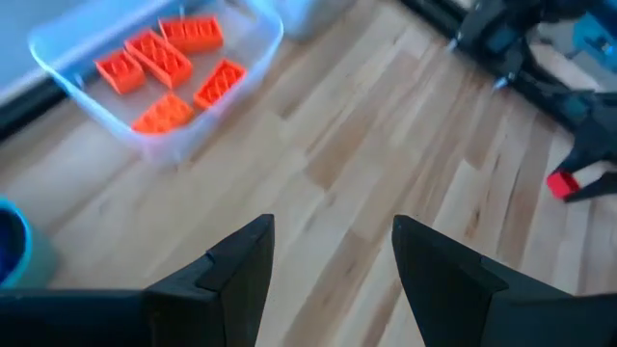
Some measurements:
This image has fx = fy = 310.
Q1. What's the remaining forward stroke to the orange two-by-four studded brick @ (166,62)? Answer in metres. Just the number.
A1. 0.264

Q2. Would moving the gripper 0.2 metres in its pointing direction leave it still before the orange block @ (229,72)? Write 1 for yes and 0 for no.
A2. 1

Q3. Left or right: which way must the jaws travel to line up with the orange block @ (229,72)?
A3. left

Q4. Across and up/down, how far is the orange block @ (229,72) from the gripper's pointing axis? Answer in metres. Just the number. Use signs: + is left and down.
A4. [0.103, -0.045]

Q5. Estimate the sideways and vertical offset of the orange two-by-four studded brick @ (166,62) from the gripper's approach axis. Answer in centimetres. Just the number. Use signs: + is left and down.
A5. [16.9, -5.7]

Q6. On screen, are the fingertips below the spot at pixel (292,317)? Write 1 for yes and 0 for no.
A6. 0

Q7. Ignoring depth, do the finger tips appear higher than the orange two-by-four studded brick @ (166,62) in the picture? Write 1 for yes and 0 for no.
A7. 0

